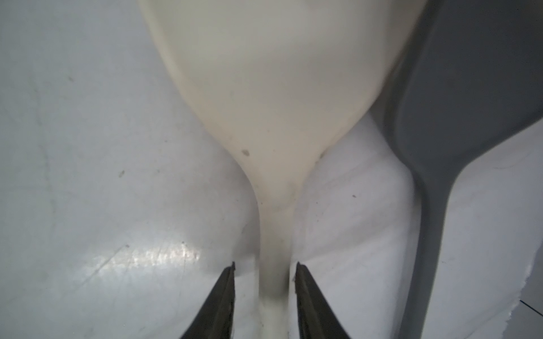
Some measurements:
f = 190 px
Input: Could you tell me the side and height adjustment to line the gripper up with the spatula seen at (278, 68) (mm)?
Output: right 4 millimetres / up 88 millimetres
Input: how far in front of the tool tip is the spatula seen at (278, 68), along the approach
I need it in mm.
Output: about 9 millimetres
